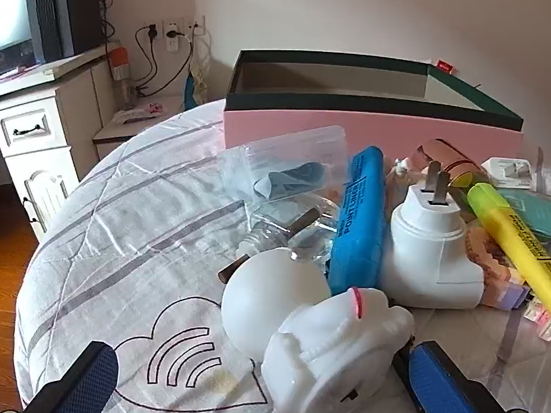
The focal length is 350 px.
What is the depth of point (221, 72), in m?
1.329
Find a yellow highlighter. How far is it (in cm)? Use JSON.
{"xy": [546, 277], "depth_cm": 13.1}
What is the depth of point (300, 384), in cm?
9.8
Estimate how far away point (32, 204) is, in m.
1.082
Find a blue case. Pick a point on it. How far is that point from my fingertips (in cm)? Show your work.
Where the fingertips would meet: pixel (260, 334), depth ≈ 13.1 cm
Blue case: pixel (355, 259), depth ≈ 15.0 cm
Forward = object depth - fingertip depth = 15.0 - 13.1 = 1.9 cm
Right of the fingertips ≈ 4.1 cm
Down from the fingertips ≈ -2.7 cm
Distance = √(forward² + right² + down²) = √(1.9² + 4.1² + (-2.7)²) = 5.3 cm
